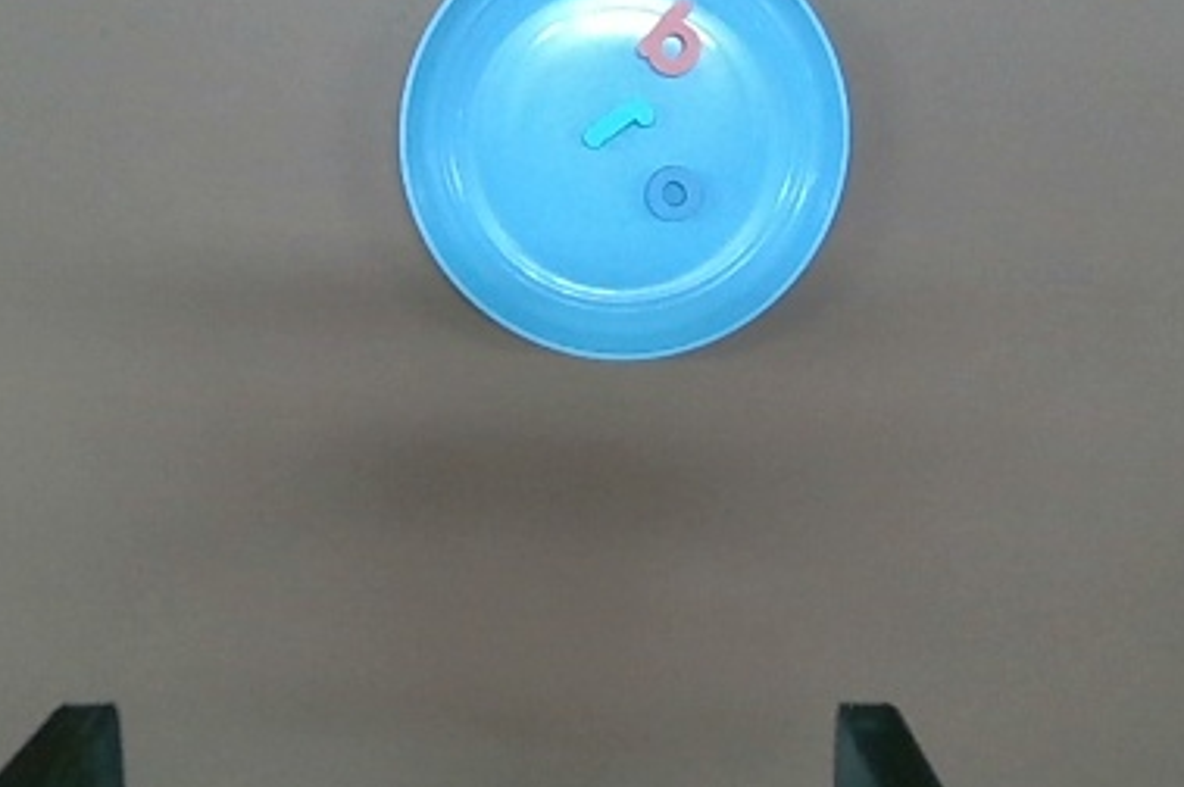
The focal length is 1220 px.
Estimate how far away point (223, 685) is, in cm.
60.5
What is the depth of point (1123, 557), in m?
0.590
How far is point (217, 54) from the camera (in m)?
0.550
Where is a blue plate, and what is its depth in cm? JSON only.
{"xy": [623, 142], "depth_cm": 55.1}
